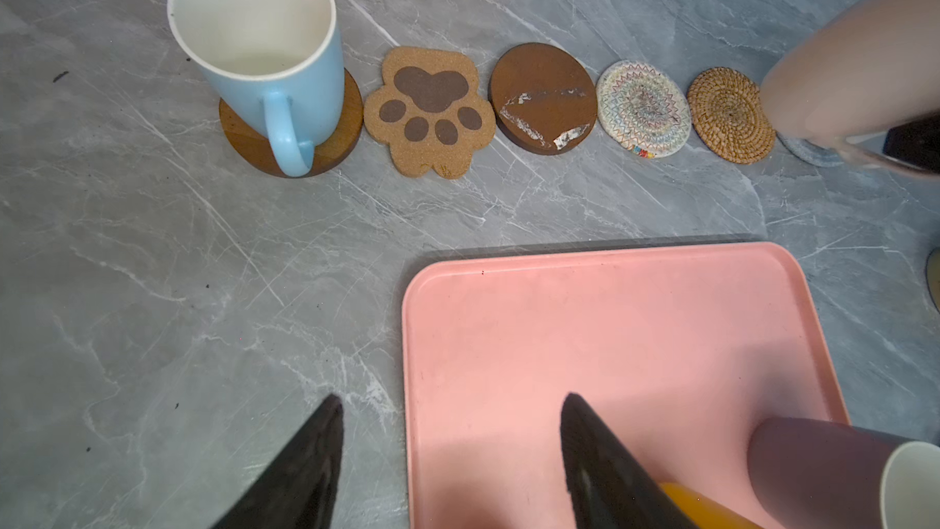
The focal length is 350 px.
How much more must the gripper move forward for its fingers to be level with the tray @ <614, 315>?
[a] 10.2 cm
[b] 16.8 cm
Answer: b
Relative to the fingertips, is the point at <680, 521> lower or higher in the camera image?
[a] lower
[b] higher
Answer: a
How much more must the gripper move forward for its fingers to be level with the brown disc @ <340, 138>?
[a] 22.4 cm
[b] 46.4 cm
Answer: a
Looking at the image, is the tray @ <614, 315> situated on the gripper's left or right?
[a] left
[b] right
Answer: b
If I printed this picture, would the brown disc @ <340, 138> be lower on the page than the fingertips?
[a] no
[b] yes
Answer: a
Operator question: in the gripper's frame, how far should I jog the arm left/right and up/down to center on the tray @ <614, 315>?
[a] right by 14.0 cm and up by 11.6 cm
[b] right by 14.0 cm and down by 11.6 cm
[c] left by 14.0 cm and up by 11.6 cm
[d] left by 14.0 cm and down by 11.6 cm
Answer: b
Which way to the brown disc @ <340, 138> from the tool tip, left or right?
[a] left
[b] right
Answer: a
